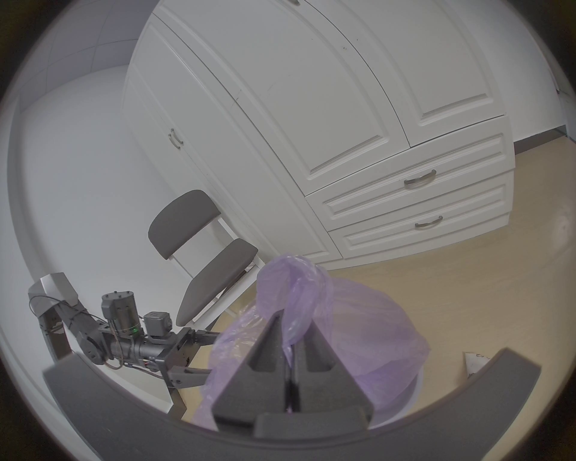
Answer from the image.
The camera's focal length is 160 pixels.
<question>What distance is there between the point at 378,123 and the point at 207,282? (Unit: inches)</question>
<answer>29.9 in</answer>
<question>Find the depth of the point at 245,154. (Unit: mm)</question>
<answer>566 mm</answer>
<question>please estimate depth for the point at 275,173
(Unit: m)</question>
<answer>0.575 m</answer>
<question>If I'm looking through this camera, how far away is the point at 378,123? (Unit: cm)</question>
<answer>34.7 cm</answer>
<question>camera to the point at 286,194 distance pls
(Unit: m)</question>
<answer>0.620 m</answer>
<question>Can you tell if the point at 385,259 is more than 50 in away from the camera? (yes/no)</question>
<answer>no</answer>
